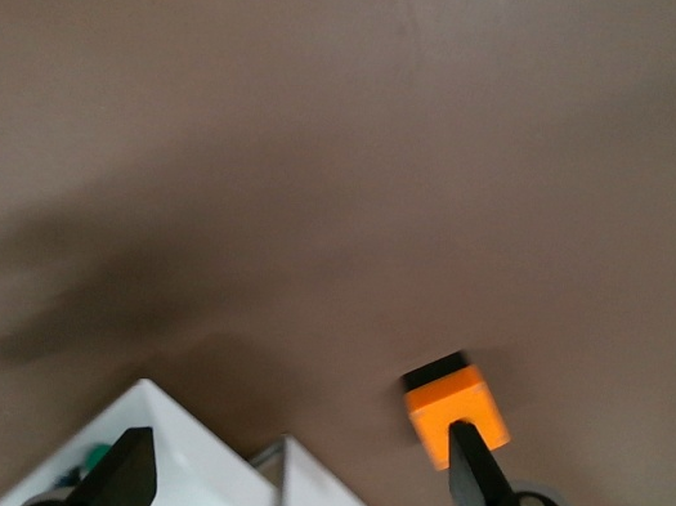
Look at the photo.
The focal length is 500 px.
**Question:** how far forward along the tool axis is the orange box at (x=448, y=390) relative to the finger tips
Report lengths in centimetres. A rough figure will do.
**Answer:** 30cm

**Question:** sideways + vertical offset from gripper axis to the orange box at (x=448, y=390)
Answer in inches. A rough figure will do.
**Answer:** 5in to the right, 4in down

